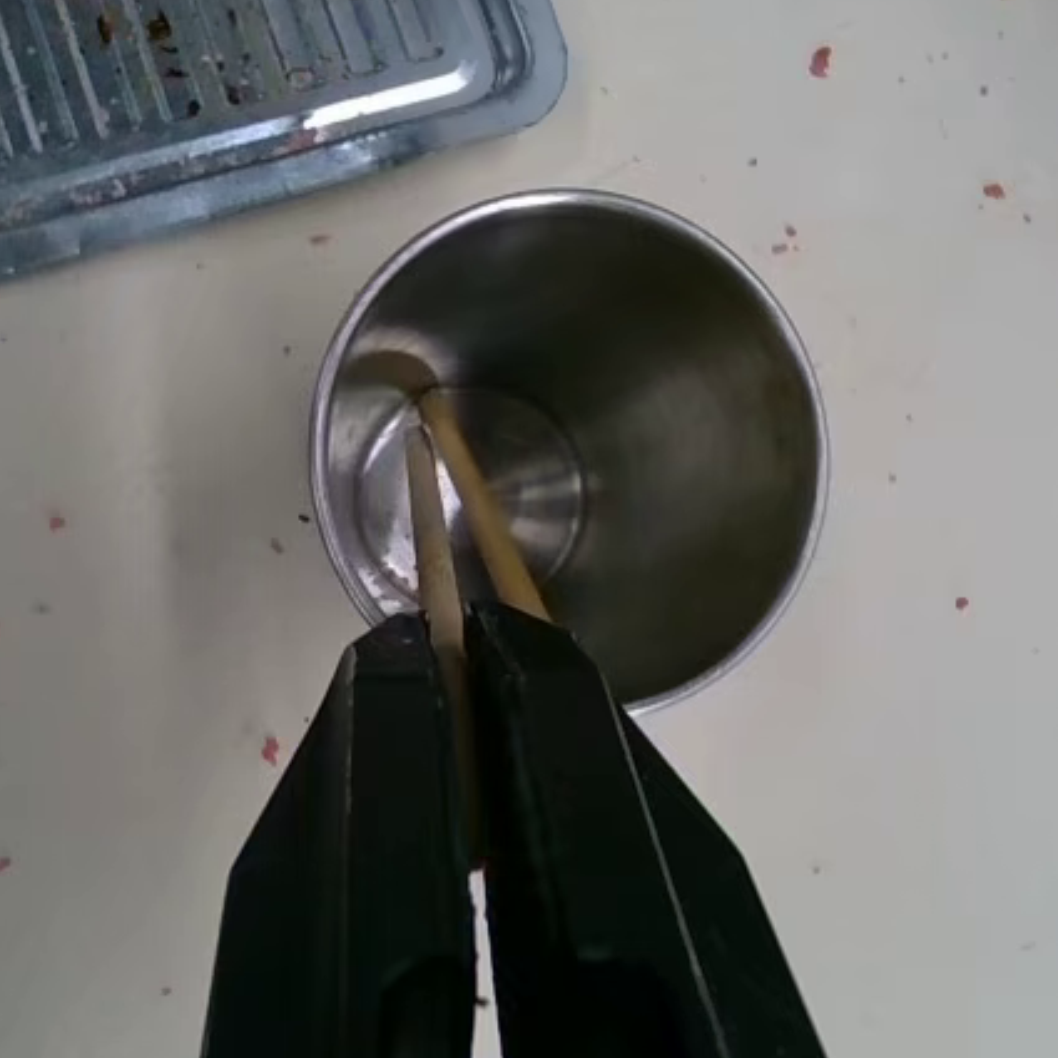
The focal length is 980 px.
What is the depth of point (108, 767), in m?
0.189
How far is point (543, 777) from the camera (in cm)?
6.7
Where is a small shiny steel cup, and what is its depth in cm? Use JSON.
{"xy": [703, 377], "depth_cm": 15.9}
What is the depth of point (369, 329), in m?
0.141
